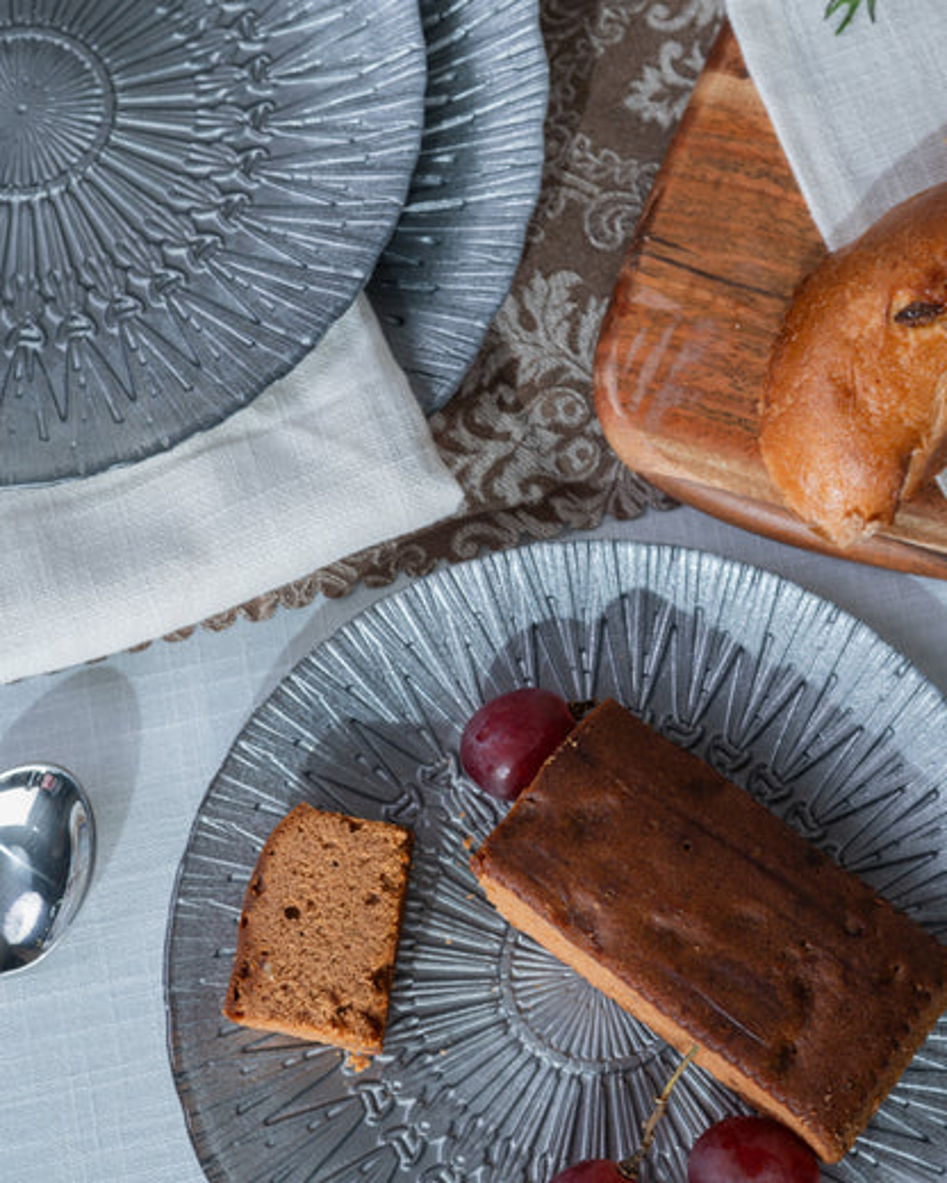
Tell me how wide the loaf cake at (322,931) is. Give it in meters.
approx. 0.037 m

I'm about to grab the grape stem. How wide is it in meters?
approx. 0.002 m

Give me the longest visible dimension of the grape stem. Give it in meters.
approx. 0.033 m

Give the true size of the loaf cake at (322,931) along its longest axis. Give it in meters.
approx. 0.052 m

